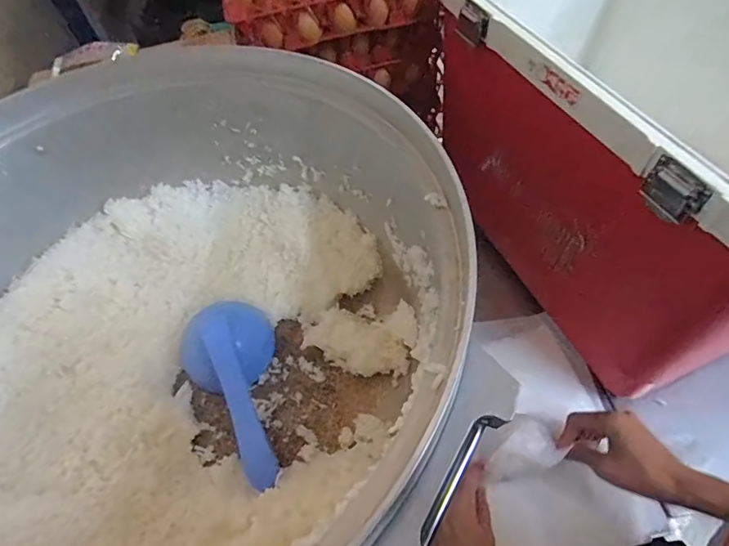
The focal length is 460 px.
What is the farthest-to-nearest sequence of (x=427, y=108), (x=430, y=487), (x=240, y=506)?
(x=427, y=108) > (x=240, y=506) > (x=430, y=487)

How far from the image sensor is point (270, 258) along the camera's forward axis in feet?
1.703

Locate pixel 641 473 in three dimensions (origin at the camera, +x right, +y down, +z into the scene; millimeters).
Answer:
(278, 201, 464)

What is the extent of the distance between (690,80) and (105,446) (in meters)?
0.755

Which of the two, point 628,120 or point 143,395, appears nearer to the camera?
point 628,120

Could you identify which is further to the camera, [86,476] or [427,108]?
[427,108]

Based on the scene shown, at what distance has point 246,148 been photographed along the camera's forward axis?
493 millimetres

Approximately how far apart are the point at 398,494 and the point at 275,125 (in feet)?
1.190

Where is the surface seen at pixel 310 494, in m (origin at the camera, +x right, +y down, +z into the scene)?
(-0.041, 0.172, 0.358)

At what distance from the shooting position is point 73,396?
1.385ft

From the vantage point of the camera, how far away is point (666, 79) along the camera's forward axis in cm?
60.2

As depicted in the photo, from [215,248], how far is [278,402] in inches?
7.28

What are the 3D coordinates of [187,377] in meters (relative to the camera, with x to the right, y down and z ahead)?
(-0.183, 0.108, 0.478)

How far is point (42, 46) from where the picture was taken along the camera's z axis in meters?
0.910

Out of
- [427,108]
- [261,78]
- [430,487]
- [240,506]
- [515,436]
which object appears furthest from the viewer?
[427,108]

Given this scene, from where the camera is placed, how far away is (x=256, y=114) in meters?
0.458

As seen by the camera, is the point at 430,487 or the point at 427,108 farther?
the point at 427,108

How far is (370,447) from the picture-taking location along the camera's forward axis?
405mm

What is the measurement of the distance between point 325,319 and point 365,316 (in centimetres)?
4.5

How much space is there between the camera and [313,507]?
1.117ft

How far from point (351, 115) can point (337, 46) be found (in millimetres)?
303

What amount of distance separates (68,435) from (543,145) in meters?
0.537

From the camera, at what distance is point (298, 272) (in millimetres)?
512
